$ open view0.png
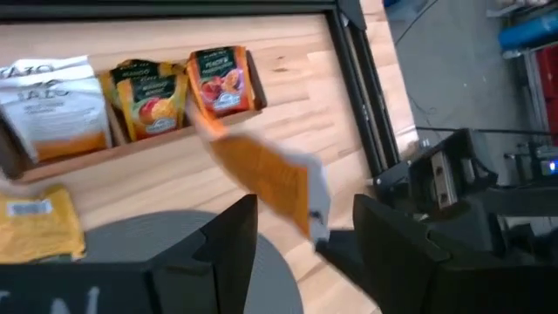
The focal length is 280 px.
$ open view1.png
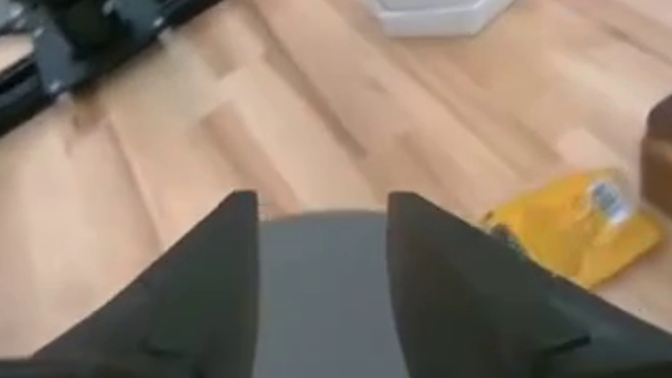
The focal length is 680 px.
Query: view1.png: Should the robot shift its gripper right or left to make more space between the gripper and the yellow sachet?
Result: Left.
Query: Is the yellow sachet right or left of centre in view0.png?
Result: Left.
